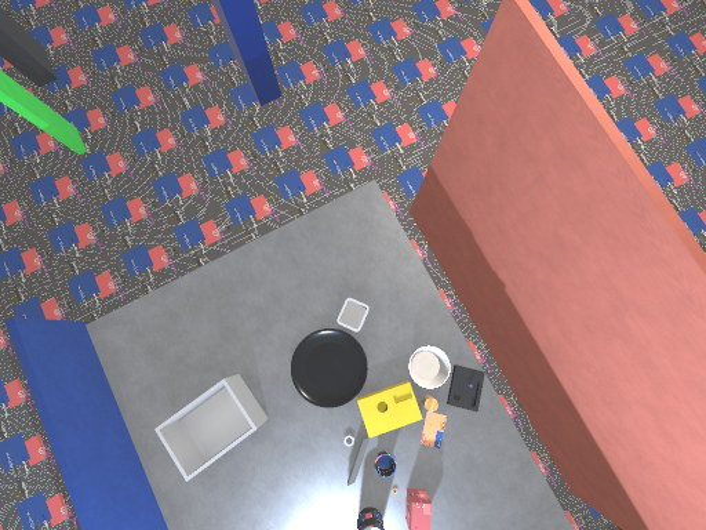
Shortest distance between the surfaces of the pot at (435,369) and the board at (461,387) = 1.2 inches
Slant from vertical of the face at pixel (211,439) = 90°
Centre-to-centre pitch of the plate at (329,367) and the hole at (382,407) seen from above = 6.8 inches
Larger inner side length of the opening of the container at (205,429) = 7.2 inches
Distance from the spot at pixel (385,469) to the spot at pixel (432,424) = 6.7 inches
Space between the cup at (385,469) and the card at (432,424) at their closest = 3.4 inches
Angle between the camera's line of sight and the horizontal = 80°
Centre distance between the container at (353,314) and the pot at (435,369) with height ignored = 9.5 inches
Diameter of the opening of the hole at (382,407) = 1.1 inches
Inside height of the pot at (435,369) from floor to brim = 2.3 inches
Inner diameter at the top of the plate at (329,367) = 8.1 inches
